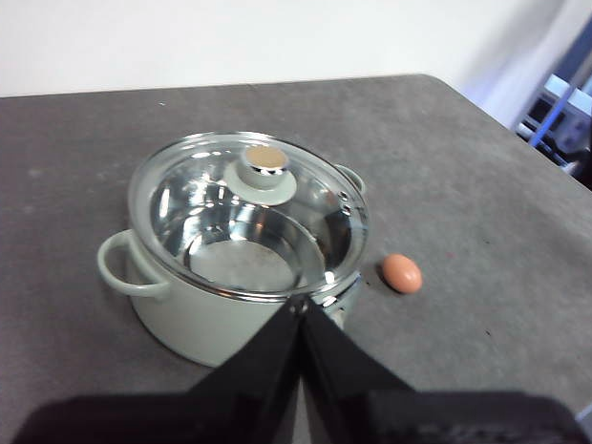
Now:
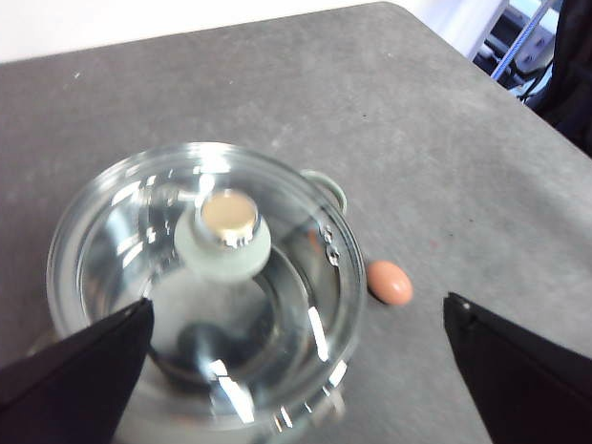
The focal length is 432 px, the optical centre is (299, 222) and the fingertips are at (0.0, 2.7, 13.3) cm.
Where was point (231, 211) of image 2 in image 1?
[267, 157]
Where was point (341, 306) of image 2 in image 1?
[349, 252]
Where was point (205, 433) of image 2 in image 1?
[239, 301]
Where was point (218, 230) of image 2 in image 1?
[256, 165]
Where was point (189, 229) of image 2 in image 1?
[236, 171]
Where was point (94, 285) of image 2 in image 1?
[162, 217]
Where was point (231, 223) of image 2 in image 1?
[266, 165]
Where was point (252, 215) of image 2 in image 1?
[282, 161]
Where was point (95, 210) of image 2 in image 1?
[174, 161]
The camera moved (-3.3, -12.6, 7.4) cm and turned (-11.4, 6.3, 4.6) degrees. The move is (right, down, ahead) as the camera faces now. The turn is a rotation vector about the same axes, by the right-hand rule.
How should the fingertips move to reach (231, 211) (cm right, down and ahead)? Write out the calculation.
In image 1: (267, 157)
Lens distortion: small
With the camera's turn undone = (267, 157) rotated by (11.4, -6.3, -4.6) degrees = (206, 68)
Parallax in y = 68 − 211 = -143 px
Pixels from centre = 68 − 222 = -154 px
Depth = (focal length × move down − pixels from centre × move ahead) / parallax = (432 × (-12.6) − (-154) × 7.4) / (-143) = (-5443.2 − (-1139.6)) / (-143) = -4303.6 / (-143) = 30.1 cm
Right of the camera = (x − centre x) × depth / focal length = (231 − 299) × 30.1 / 432 = -4.7 cm
Down from the camera = (y − centre y) × depth / focal length = (211 − 222) × 30.1 / 432 = -0.8 cm
From the fingertips = (right, down, depth) − fingertips = (-4.7, -0.8, 30.1) − (0.0, 2.7, 13.3) = (-4.7, -3.5, 16.8) cm
If I closed now, would that point be between the fingertips? no
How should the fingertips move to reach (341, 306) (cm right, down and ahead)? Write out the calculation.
In image 1: (349, 252)
Lens distortion: small
With the camera's turn undone = (349, 252) rotated by (11.4, -6.3, -4.6) degrees = (300, 164)
Parallax in y = 164 − 306 = -142 px
Pixels from centre = 164 − 222 = -58 px
Depth = (focal length × move down − pixels from centre × move ahead) / parallax = (432 × (-12.6) − (-58) × 7.4) / (-142) = (-5443.2 − (-429.2)) / (-142) = -5014 / (-142) = 35.3 cm
Right of the camera = (x − centre x) × depth / focal length = (341 − 299) × 35.3 / 432 = 3.4 cm
Down from the camera = (y − centre y) × depth / focal length = (306 − 222) × 35.3 / 432 = 6.9 cm
From the fingertips = (right, down, depth) − fingertips = (3.4, 6.9, 35.3) − (0.0, 2.7, 13.3) = (3.4, 4.2, 22.0) cm
If I closed now, would that point be between the fingertips? no
